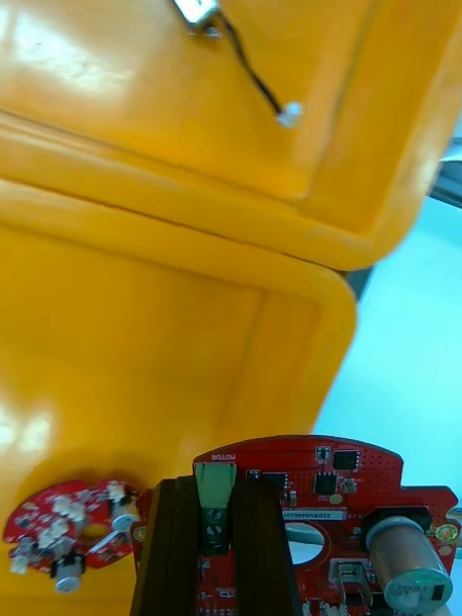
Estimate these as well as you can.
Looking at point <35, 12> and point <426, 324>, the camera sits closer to point <35, 12>.
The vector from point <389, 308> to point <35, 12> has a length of 23.5 centimeters.
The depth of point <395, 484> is 11.2 centimeters.
